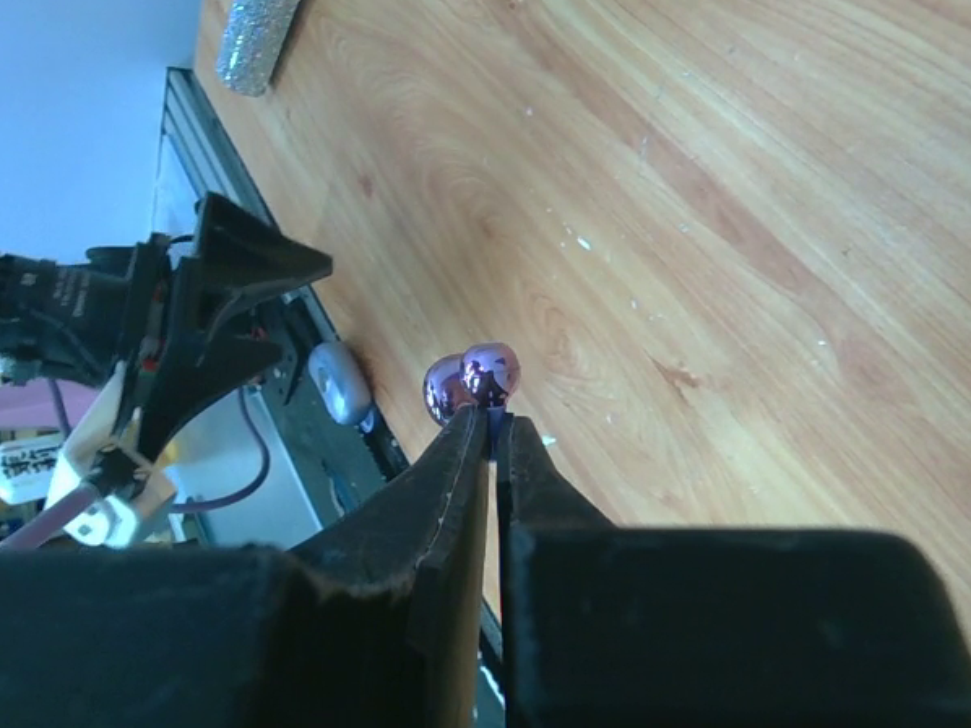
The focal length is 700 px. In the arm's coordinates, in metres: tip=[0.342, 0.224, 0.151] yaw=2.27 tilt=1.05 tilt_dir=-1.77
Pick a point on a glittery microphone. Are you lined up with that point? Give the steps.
Glittery microphone: pixel (254, 25)
Going straight down, the gripper lands at: (800, 356)
Error right in the image ≈ -0.388 m
Error up in the image ≈ 0.196 m
Image right, in the arm's axes = (cos(yaw), sin(yaw)) = (cos(2.27), sin(2.27)) = (-0.644, 0.765)
Image up, in the arm's axes = (-sin(yaw), cos(yaw)) = (-0.765, -0.644)
Move = error right * image right + error up * image up = -0.388 * (-0.644, 0.765) + 0.196 * (-0.765, -0.644) = (0.100, -0.423) m
Goal = tip + move = (0.342, 0.224) + (0.100, -0.423) = (0.442, -0.199) m
Length of the move = sqrt(0.100^2 + (-0.423)^2) = 0.435 m
Lined up (within 0.02 m)? 0.435 >= 0.02, so no
